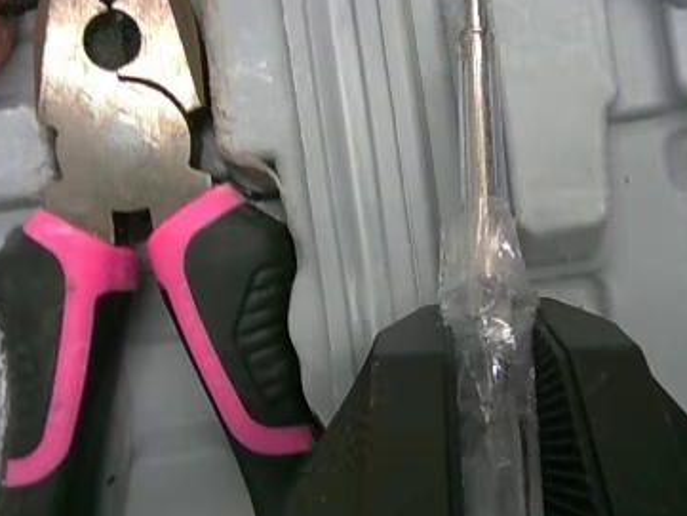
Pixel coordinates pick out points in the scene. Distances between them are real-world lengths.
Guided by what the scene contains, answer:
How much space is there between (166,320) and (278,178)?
0.106 ft

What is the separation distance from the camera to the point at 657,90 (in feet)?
0.388

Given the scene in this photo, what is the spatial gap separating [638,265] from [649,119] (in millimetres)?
26

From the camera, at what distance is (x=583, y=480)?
0.215 feet

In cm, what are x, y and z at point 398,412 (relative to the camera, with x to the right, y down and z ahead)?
(0.6, 1.5, 7.4)

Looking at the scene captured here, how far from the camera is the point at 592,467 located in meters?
0.065

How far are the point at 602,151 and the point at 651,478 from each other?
0.215ft

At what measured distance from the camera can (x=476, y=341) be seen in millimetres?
93

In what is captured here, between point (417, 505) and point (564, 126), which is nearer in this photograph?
point (417, 505)

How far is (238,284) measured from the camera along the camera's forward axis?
11.9 cm

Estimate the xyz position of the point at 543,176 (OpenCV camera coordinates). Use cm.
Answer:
(3.2, -1.3, 11.6)

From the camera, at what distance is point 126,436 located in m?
0.129

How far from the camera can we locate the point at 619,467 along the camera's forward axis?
64mm

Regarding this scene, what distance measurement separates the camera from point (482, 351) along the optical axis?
3.64 inches

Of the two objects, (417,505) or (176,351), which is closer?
(417,505)

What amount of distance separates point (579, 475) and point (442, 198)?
59mm
